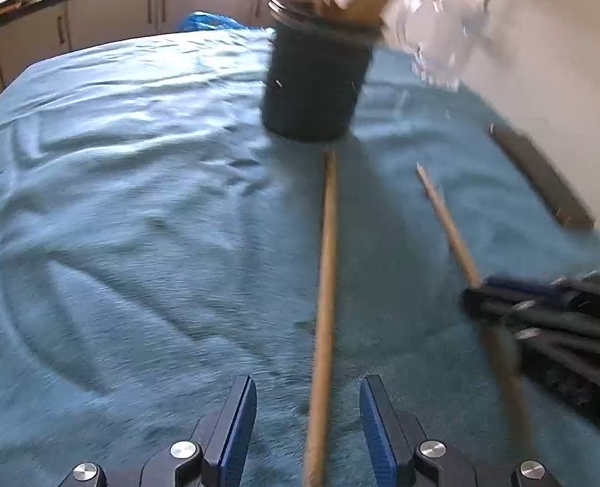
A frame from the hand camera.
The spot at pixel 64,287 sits 6 in from the camera.
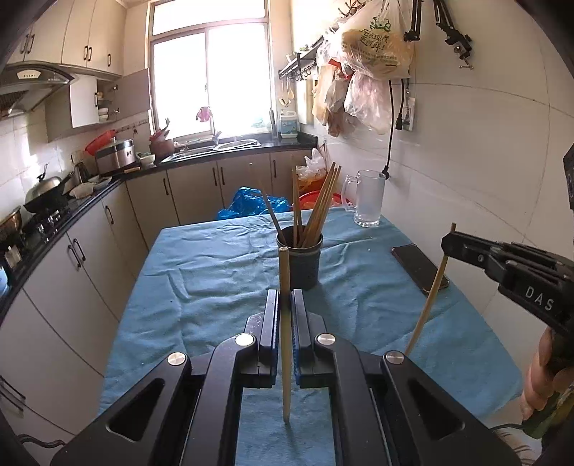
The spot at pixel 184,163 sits 52 in from the camera.
